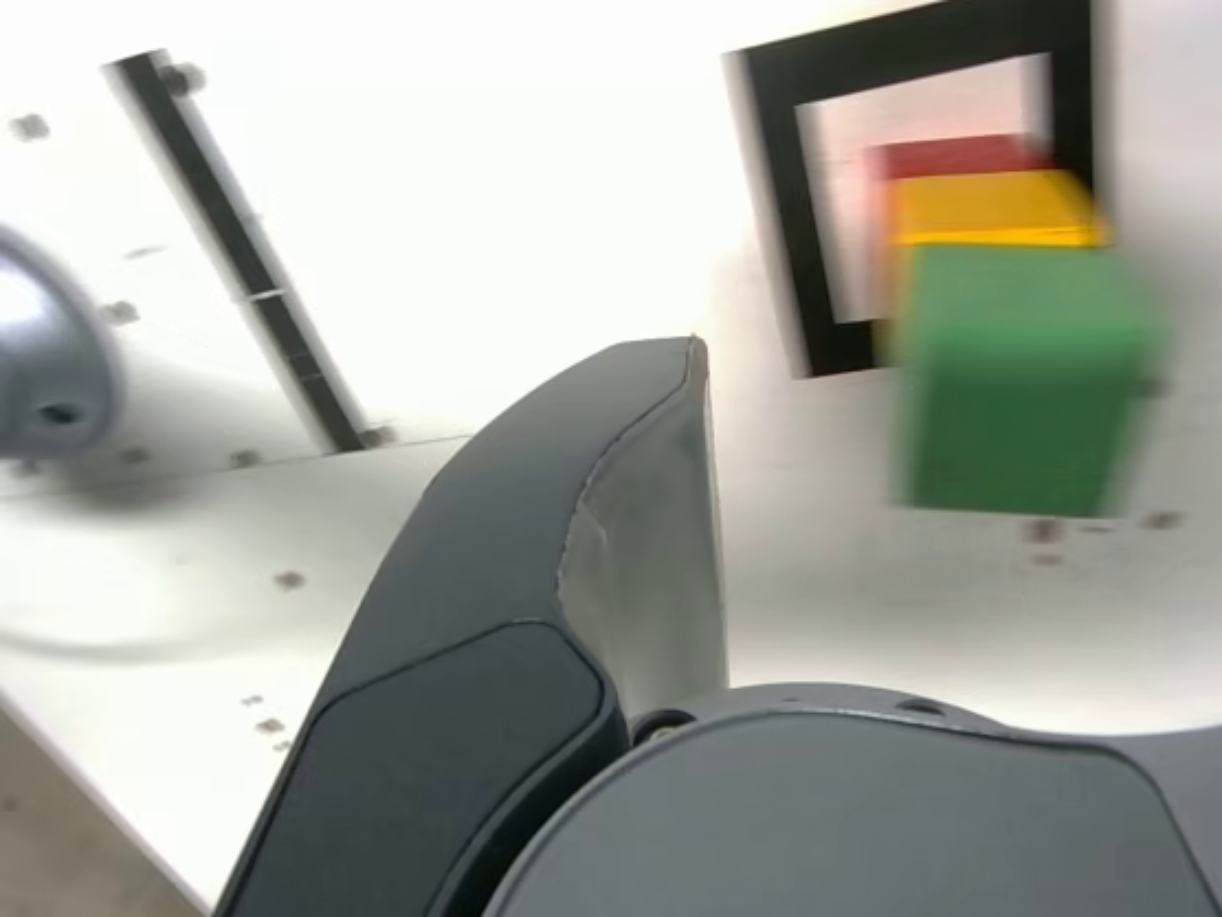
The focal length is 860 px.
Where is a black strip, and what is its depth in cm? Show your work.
Location: (172, 122)
Opposite edges: (134, 56), (355, 449)
Size in pixels = sqrt((355 - 134)**2 + (449 - 56)**2) = 451 px
Actual size ~ 14.9 cm
Depth = focal length * actual size / size in pixels = 860 * 14.9 / 451 = 28.4 cm
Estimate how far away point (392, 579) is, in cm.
8.2
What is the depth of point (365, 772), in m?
0.07
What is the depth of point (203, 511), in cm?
36.7
